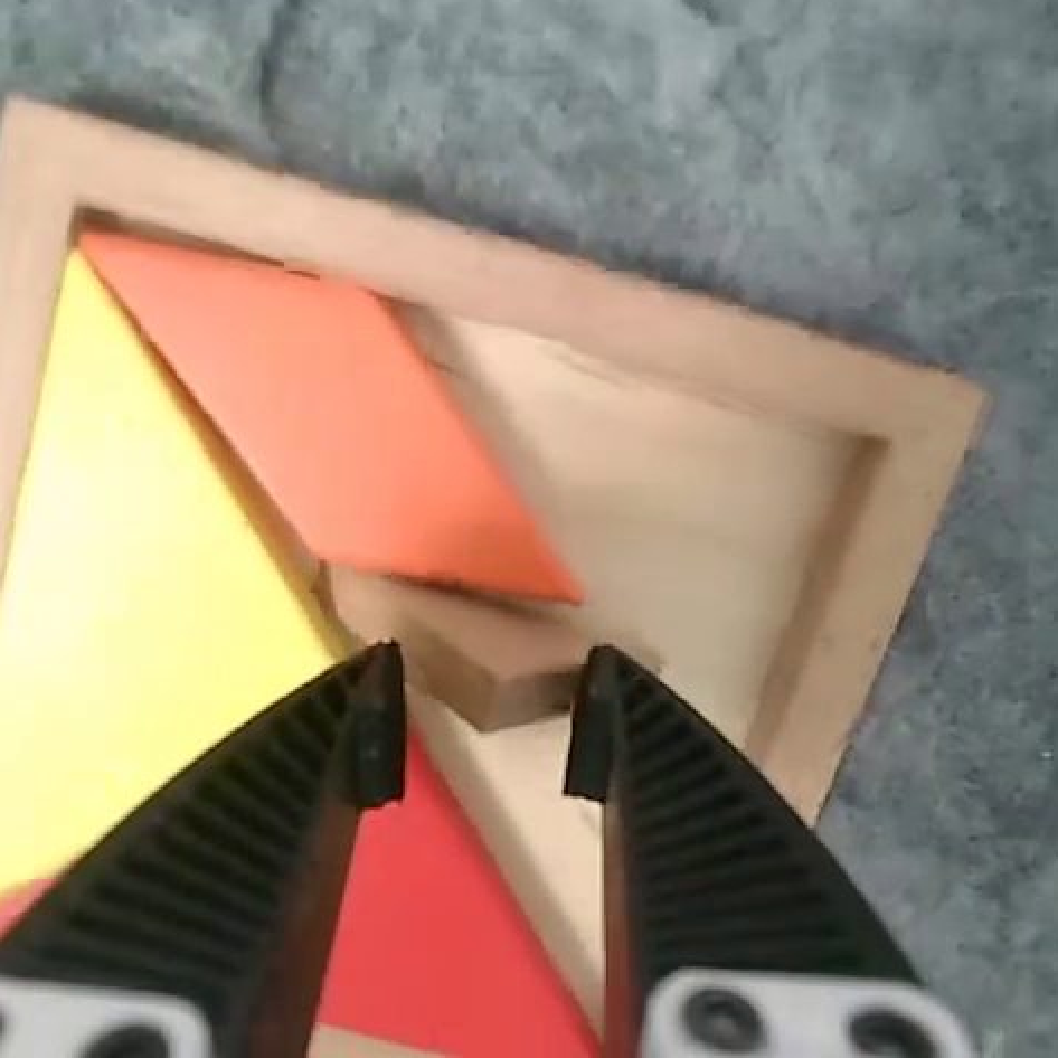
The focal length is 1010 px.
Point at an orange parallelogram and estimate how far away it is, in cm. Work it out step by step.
Location: (327, 412)
Endpoints: (256, 475), (418, 349)
Size in pixels = √((418 − 256)² + (475 − 349)²) = 205 px
Physical size ≈ 2.6 cm
Distance from the camera = focal length × physical size ÷ size in pixels = 1010 × 2.6 ÷ 205 = 12.8 cm
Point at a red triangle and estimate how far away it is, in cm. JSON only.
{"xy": [439, 927], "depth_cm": 14.4}
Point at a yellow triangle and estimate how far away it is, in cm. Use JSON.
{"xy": [128, 611], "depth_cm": 13.6}
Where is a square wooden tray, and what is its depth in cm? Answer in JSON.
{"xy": [911, 508], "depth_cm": 13.2}
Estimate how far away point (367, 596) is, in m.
0.136
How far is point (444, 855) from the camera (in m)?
0.141
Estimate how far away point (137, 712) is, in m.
0.139
